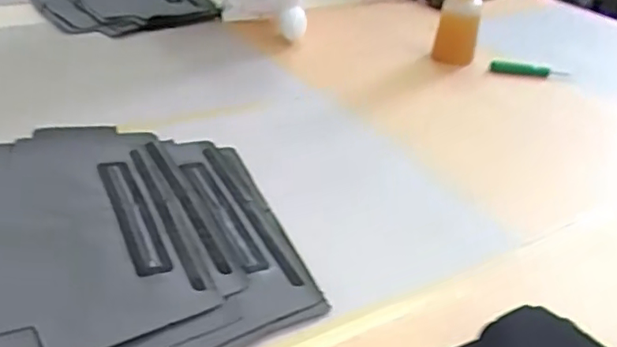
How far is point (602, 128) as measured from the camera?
32.22 inches

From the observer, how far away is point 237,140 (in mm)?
643

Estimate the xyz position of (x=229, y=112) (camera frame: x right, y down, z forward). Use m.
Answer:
(-0.086, -0.067, 0.669)

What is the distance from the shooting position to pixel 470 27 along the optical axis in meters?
0.857

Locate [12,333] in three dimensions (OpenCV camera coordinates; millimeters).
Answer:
(-198, 107, 408)

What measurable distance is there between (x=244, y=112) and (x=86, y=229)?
0.233m

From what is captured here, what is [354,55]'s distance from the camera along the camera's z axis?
934 mm

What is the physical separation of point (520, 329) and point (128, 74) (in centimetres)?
64.9

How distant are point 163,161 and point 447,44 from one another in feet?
1.523

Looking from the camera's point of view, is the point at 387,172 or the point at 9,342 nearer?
the point at 9,342

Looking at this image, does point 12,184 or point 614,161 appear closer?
point 12,184

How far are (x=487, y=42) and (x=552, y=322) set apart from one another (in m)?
0.544

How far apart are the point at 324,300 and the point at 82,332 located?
0.171 metres

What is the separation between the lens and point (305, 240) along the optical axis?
63.5 cm

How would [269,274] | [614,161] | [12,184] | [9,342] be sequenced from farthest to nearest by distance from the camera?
[614,161], [12,184], [269,274], [9,342]

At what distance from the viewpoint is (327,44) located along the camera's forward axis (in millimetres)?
920

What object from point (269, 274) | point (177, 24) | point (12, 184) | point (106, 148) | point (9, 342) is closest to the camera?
point (9, 342)

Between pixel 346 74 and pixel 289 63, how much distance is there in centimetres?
10.2

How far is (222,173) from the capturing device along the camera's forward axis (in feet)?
1.973

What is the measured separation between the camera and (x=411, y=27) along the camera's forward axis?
1002 mm

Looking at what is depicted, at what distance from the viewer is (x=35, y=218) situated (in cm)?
50.5

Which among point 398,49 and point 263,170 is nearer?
point 263,170

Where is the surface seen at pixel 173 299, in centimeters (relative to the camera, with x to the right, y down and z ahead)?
(-9.8, 9.1, 44.3)
